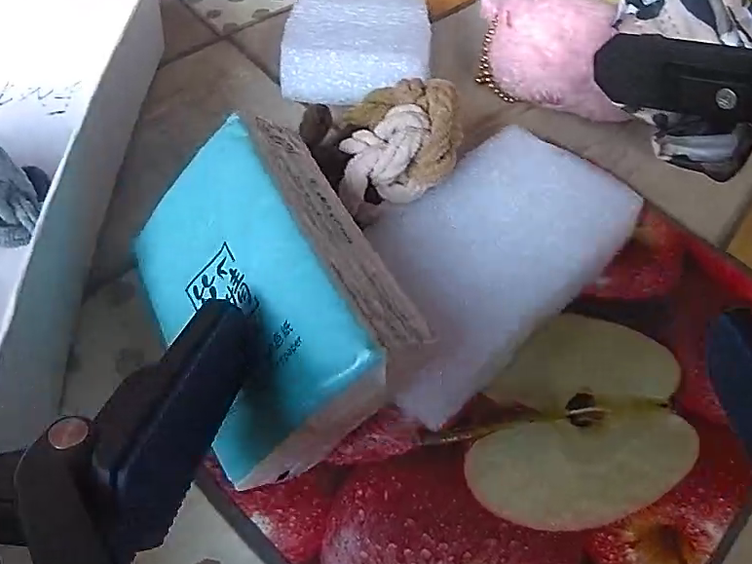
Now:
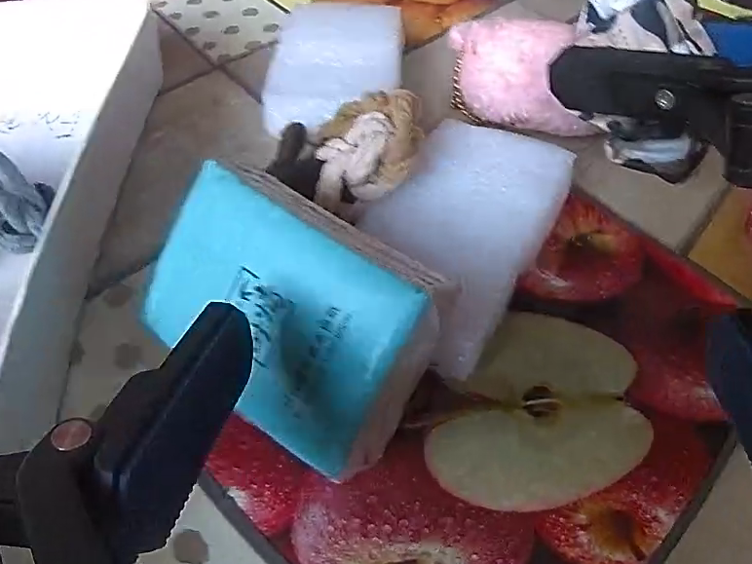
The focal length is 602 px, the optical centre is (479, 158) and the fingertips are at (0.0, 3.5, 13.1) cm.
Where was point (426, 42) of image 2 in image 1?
[448, 13]
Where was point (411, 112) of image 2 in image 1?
[452, 108]
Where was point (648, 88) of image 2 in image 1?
[707, 85]
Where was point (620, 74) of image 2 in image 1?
[674, 67]
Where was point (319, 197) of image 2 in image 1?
[342, 192]
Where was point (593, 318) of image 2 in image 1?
[634, 317]
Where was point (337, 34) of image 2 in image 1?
[357, 7]
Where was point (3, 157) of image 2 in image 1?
out of view
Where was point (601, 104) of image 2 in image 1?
[649, 97]
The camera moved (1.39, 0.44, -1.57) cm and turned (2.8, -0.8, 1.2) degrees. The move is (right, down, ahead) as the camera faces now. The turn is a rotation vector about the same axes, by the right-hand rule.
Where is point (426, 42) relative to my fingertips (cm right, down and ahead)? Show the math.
In image 1: (448, 13)
Lens distortion: small
Corrected for the turn = (448, 13) rotated by (-2.8, 0.8, -1.2) degrees = (454, 44)
Shift in x = 454 - 426 = 28 px
Pixels from centre = 454 - 479 = -25 px
Depth = (focal length · move right - pixels from centre · move ahead) / shift = (602 · 1.39 - (-25) · (-1.57)) / 28 = (836.78 - 39.25) / 28 = 797.53 / 28 = 28.5 cm
Right of the camera = (x - centre x) · depth / focal length = (426 - 479) · 28.5 / 602 = -2.5 cm
Down from the camera = (y - centre y) · depth / focal length = (42 - 158) · 28.5 / 602 = -5.5 cm
Offset = (right, down, depth) - fingertips = (-2.5, -5.5, 28.5) - (0.0, 3.5, 13.1) = (-2.5, -9.0, 15.4) cm
Between the fingers? no
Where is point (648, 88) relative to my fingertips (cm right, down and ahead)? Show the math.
In image 1: (707, 85)
Lens distortion: too large to triangulate
Depth ≈ 15.3 cm
Right of the camera = (x - centre x) · depth / focal length = (648 - 479) · 15.3 / 602 = 4.3 cm
Down from the camera = (y - centre y) · depth / focal length = (88 - 158) · 15.3 / 602 = -1.8 cm
Offset = (right, down, depth) - fingertips = (4.3, -1.8, 15.3) - (0.0, 3.5, 13.1) = (4.3, -5.3, 2.2) cm
Between the fingers? no
